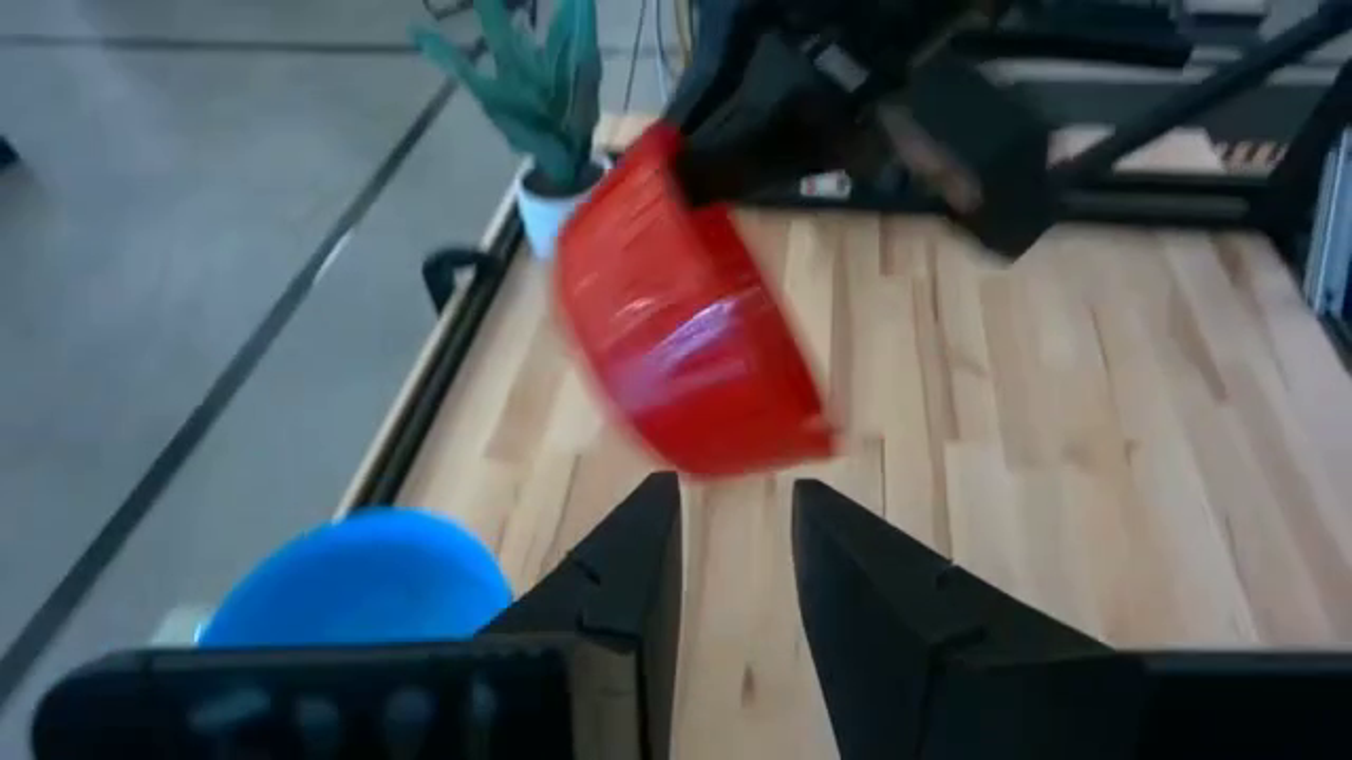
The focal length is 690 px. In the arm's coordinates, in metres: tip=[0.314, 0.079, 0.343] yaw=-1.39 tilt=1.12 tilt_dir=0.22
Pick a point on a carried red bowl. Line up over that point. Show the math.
Carried red bowl: at (687, 336)
Spot straight below the gripper: below the picture
Offset right in the picture ≈ -0.011 m
Offset up in the picture ≈ 0.064 m
Picture right, in the arm's axes = (cos(yaw), sin(yaw)) = (cos(-1.39), sin(-1.39)) = (0.180, -0.984)
Picture up, in the arm's axes = (-sin(yaw), cos(yaw)) = (0.984, 0.180)
Move = offset right × picture right + offset up × picture up = -0.011 × (0.180, -0.984) + 0.064 × (0.984, 0.180) = (0.061, 0.022) m
Goal = tip + move = (0.314, 0.079) + (0.061, 0.022) = (0.375, 0.101) m
Distance to move = √(0.061² + 0.022²) = 0.065 m
Already lined up (within 0.02 m)? 0.065 ≥ 0.02, so no
